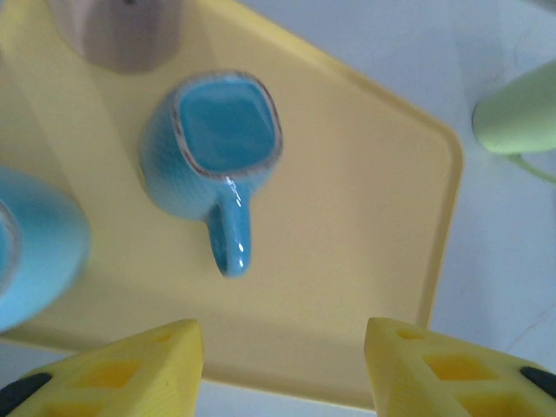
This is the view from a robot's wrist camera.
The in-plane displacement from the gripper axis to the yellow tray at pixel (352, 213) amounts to 6.1 cm to the right and 6.1 cm down.
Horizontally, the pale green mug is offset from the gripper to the right.
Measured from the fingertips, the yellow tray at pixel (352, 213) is 21.7 cm away.
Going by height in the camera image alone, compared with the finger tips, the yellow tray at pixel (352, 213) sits higher.
